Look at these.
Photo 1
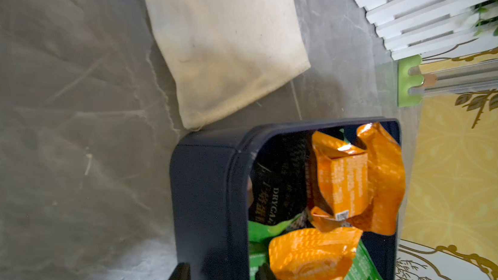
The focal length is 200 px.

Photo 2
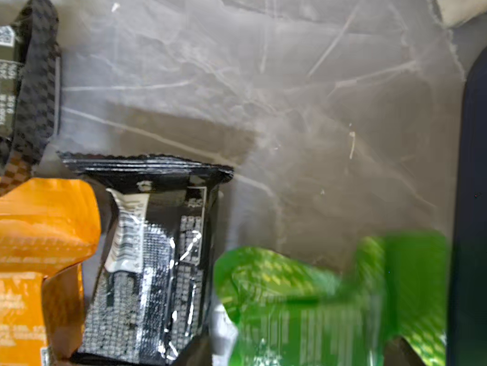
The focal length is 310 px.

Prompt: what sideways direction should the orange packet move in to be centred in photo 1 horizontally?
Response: left

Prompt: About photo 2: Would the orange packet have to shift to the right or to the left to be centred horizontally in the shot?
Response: right

